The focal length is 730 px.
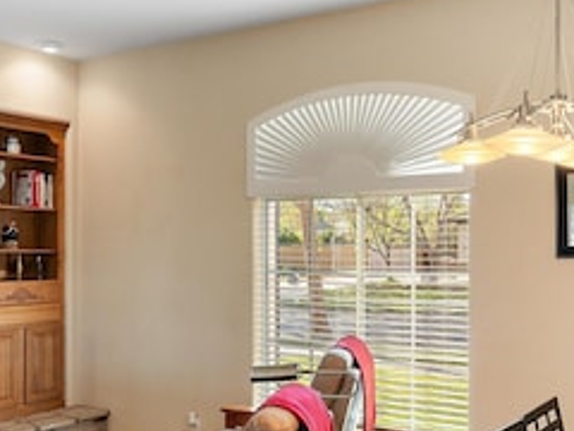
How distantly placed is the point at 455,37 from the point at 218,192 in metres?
1.86

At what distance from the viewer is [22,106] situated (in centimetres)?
550

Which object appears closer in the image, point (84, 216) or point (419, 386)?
point (419, 386)

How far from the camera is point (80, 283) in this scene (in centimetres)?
580

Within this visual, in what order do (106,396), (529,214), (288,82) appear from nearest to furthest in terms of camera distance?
(529,214) < (288,82) < (106,396)

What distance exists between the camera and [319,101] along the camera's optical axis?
4.62m

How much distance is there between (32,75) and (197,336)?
91.3 inches

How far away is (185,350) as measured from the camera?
16.9 feet

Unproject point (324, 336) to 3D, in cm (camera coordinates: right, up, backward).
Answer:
(24, -77, -458)

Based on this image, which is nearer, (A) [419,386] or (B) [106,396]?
(A) [419,386]

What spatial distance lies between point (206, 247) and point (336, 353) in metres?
1.94

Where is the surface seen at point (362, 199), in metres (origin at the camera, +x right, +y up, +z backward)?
(0.46, 0.09, -4.49)

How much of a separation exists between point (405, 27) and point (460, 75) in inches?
18.4

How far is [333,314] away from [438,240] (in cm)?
83

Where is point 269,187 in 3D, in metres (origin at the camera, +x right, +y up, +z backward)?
(-0.11, 0.17, -4.78)

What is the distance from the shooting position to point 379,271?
173 inches

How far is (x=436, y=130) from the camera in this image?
13.7 feet

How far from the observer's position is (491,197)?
3.97 meters

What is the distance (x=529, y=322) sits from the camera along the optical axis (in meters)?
3.82

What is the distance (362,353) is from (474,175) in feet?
4.20

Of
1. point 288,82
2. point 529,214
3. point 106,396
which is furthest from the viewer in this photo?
point 106,396

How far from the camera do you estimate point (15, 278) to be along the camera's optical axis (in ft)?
18.5

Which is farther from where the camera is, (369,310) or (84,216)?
(84,216)
